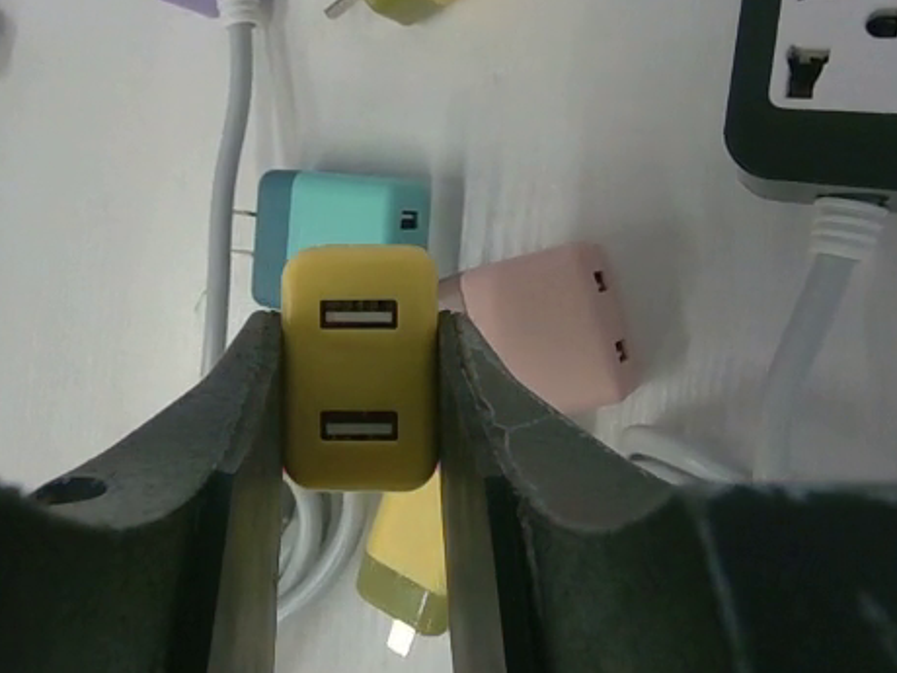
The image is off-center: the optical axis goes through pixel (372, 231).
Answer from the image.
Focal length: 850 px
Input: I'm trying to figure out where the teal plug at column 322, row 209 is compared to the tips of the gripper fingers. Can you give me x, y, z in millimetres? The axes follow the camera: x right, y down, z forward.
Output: -12, -23, 86
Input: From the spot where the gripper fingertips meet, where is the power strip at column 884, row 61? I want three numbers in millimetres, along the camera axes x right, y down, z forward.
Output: 97, -48, 6
